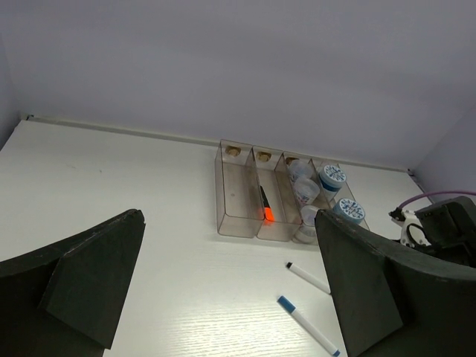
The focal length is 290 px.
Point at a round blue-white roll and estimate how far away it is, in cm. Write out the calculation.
Position in the image: (347, 208)
Edge pixels: (337, 202), (364, 218)
Apparent size = √((364 - 337)² + (218 - 202)²) = 31 px
Physical size ≈ 6.3 cm
Distance = focal length · physical size / apparent size = 290 · 6.3 / 31 = 58.9 cm
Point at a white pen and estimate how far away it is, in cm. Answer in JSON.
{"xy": [311, 279], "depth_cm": 54.7}
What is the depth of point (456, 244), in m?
0.405
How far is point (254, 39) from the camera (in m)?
0.632
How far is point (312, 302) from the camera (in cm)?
51.4
